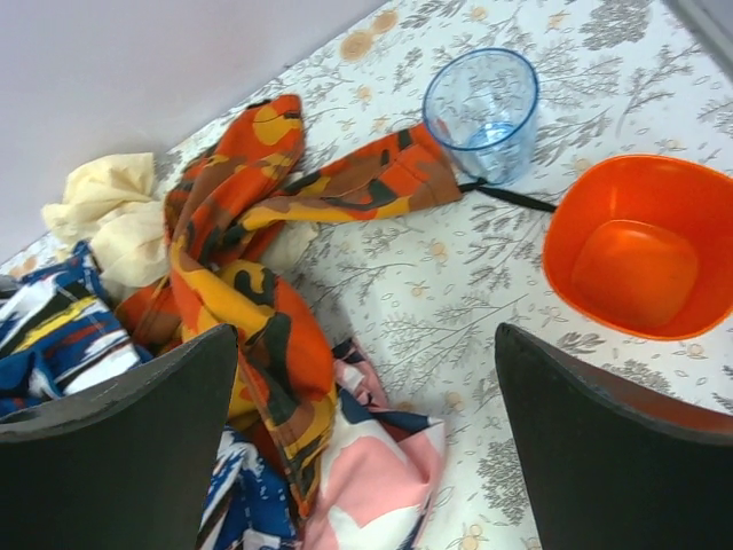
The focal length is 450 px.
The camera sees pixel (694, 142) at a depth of 34 centimetres.
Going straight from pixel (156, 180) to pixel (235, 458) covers 42 centimetres.
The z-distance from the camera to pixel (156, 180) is 57 centimetres.
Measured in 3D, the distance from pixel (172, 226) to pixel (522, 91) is 33 centimetres.
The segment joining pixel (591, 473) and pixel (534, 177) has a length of 34 centimetres.
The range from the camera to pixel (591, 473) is 8 centimetres.
